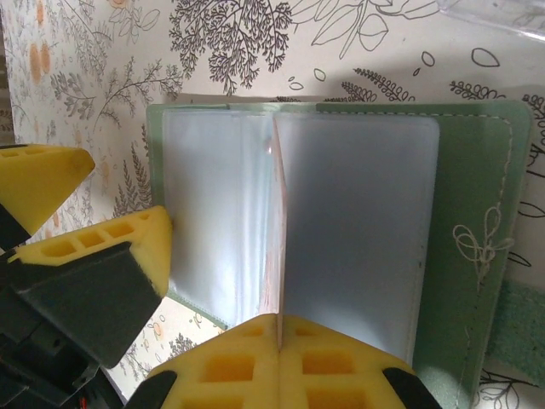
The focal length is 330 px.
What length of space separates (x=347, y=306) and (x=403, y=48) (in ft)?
0.253

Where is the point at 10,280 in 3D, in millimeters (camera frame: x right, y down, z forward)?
(-86, 25, 107)

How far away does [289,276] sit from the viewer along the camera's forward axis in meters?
0.119

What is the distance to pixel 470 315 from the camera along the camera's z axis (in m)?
0.086

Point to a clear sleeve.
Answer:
(358, 221)

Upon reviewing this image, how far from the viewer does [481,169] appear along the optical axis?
0.264 ft

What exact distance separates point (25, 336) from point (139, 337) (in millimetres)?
142

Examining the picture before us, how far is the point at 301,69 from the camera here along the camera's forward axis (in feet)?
0.375

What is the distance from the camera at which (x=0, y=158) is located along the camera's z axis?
0.184 meters

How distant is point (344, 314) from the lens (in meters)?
0.106

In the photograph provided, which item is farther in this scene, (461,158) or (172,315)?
(172,315)

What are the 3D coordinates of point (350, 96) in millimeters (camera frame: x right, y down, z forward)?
(23, -33, 103)

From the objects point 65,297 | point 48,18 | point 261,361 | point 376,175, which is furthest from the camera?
point 48,18

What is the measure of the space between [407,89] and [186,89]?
11.0 cm

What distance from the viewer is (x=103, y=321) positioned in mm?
130

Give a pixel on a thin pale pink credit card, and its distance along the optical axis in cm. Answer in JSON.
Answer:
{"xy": [279, 247], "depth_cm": 12.2}

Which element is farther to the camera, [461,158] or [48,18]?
[48,18]

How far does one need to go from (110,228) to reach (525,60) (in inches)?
5.82

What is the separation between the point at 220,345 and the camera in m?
0.073
